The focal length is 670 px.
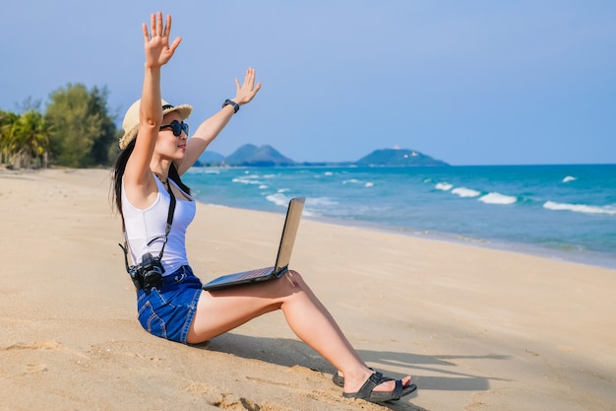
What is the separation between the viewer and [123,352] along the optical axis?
11.0 feet

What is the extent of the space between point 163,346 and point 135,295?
1633mm

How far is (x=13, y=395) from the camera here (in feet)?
8.43

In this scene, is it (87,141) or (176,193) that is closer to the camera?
(176,193)

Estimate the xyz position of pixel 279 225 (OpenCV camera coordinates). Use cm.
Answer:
(-68, 48, 1623)

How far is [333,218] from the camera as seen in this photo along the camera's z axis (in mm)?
23125

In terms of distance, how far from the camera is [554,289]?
9.64 metres

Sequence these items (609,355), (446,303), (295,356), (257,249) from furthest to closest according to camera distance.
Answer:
1. (257,249)
2. (446,303)
3. (609,355)
4. (295,356)

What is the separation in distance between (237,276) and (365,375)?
0.87 metres

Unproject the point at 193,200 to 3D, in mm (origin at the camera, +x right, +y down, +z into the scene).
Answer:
(-688, -30, 4016)

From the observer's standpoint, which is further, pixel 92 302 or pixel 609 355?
pixel 609 355

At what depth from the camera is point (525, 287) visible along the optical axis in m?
9.64

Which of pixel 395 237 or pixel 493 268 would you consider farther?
pixel 395 237

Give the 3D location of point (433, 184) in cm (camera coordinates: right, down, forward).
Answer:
(1102, -181, 5872)

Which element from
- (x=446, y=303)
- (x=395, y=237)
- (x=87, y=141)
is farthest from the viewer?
(x=87, y=141)

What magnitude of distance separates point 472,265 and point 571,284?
1.68 m

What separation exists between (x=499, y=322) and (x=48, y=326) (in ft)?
15.9

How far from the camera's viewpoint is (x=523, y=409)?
13.6 ft

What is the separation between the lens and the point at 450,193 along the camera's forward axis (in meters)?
44.2

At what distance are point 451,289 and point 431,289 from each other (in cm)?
38

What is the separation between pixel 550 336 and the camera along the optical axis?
6680 mm

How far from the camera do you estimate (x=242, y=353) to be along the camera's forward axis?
13.4 feet

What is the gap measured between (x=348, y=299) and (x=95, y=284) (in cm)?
270
